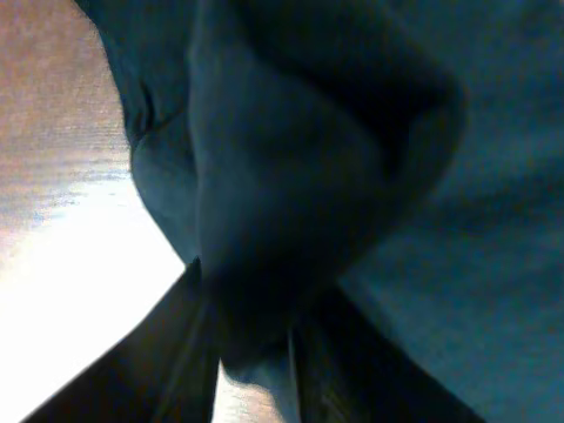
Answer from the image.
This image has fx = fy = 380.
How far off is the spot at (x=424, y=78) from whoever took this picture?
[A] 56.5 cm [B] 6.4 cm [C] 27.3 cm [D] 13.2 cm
D

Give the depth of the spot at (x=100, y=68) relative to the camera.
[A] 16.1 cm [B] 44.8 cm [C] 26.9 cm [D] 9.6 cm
A

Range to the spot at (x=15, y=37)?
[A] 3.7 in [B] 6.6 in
B

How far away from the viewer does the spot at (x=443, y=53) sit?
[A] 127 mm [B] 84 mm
A

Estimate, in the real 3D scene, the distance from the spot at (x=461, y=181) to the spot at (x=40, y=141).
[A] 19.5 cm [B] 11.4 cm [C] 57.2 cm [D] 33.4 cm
A

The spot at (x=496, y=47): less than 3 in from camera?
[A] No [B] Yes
A

